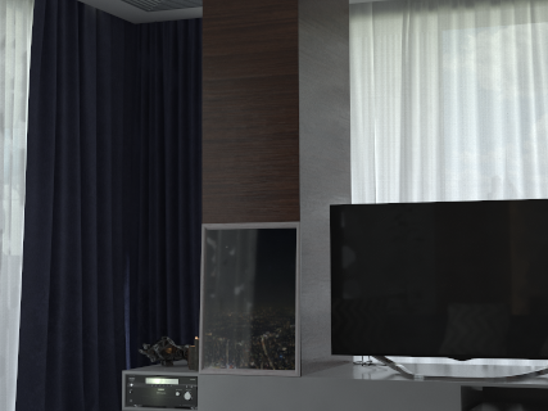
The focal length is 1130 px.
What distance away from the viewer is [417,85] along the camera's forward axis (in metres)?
6.67

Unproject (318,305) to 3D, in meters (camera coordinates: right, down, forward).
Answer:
(0.22, 0.48, 5.47)

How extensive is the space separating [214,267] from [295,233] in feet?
1.43

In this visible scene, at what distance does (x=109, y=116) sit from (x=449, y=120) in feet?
6.73

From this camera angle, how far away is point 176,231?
7.09m

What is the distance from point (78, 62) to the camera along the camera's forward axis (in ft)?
21.9

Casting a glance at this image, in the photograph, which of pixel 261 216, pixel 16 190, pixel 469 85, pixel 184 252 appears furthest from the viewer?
pixel 184 252

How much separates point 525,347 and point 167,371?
5.56 feet

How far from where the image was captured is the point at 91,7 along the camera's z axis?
22.2 ft

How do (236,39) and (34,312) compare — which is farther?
(34,312)

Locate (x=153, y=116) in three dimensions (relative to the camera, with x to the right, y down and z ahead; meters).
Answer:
(-0.76, -0.56, 7.15)

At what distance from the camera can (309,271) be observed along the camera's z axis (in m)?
5.36

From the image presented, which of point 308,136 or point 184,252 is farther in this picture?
point 184,252

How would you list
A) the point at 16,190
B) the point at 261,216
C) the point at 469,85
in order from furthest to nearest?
the point at 469,85, the point at 16,190, the point at 261,216

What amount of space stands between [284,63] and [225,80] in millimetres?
311

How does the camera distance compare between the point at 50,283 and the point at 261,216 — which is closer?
the point at 261,216

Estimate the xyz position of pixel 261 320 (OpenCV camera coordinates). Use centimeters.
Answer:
(-6, 53, 527)

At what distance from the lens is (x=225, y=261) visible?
17.6 feet

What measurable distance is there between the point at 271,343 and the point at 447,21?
238 cm

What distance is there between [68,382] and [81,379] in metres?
0.07

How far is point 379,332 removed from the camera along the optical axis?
524 centimetres

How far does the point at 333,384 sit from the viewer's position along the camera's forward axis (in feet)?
16.7

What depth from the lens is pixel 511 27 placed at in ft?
21.2
